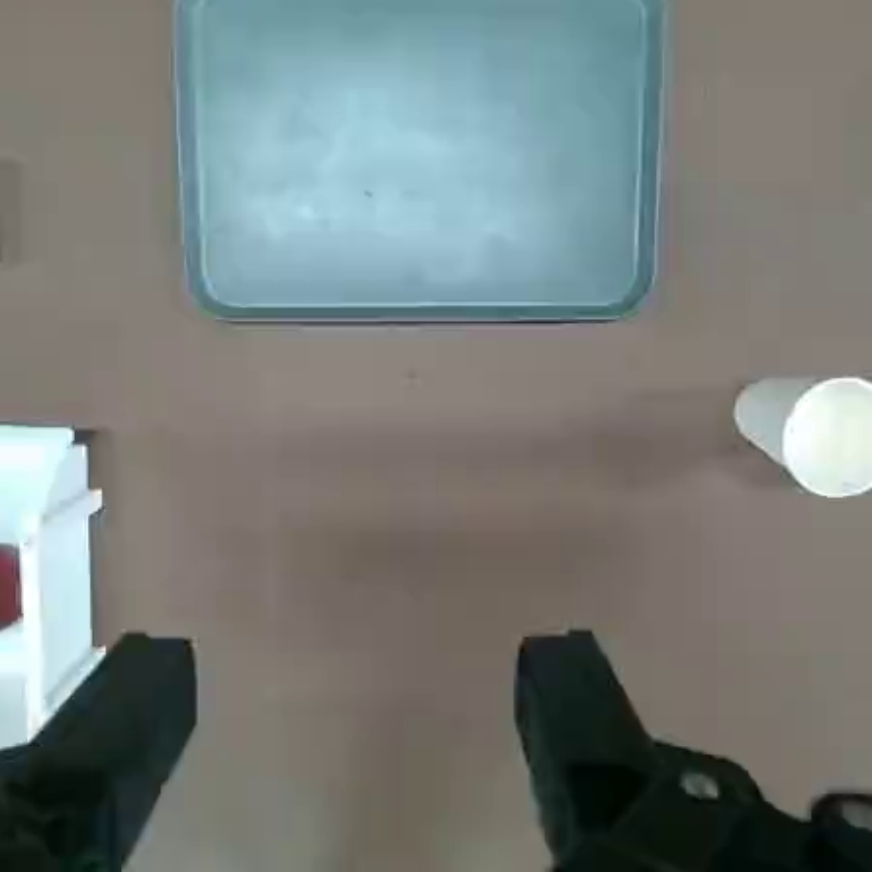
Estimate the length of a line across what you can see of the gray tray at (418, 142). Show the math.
Actual span ≈ 35.4 cm
Opposite edges: (179, 143), (659, 141)
Apparent span = √((659 - 179)² + (143 - 141)²) = 480 px
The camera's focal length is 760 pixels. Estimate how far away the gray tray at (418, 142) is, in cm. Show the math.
Depth = focal length × actual span / apparent span = 760 × 35.4 / 480 = 56.0 cm
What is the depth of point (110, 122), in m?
0.56
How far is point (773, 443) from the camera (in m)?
0.51
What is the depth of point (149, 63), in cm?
54.9
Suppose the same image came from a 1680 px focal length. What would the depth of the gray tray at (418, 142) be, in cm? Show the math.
Depth = focal length × actual span / apparent span = 1680 × 35.4 / 480 = 123.9 cm
